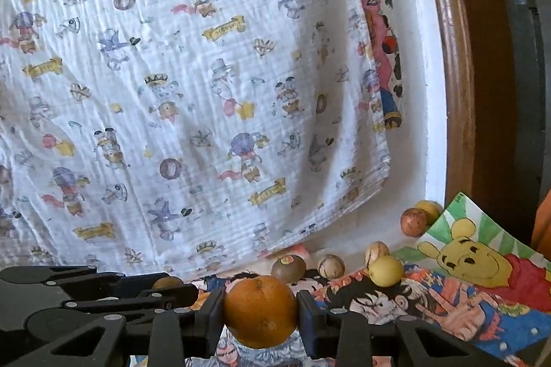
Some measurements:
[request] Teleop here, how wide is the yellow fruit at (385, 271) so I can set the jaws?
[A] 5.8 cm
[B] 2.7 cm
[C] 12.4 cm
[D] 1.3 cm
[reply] [A]
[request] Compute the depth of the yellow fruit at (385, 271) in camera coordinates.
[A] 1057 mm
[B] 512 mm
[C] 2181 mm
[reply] [B]
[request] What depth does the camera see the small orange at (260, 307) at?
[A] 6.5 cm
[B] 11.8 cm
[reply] [B]
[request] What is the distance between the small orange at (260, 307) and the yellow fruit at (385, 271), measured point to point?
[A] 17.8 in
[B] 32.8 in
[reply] [A]
